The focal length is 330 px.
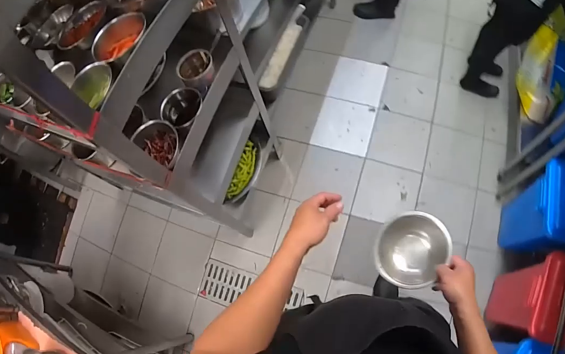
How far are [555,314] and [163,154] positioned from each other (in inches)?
49.97

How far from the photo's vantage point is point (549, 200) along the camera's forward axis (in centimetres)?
87.2

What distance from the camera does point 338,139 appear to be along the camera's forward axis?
1.672 m

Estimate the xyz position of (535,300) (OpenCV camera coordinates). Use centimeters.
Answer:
(80.8, 40.2, 78.4)

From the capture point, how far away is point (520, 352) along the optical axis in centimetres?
73.6

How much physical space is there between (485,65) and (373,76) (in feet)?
2.136

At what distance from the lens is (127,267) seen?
1667mm

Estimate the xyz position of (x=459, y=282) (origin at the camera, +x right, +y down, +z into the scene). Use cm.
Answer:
(31.0, 18.8, 50.6)

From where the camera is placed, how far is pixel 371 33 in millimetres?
1847

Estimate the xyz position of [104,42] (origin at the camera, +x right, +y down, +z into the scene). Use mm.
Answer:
(-366, -265, 555)

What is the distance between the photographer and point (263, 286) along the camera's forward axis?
1.612 feet

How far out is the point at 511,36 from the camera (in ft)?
3.970

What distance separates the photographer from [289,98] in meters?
1.750

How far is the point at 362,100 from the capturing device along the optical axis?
168.9 cm
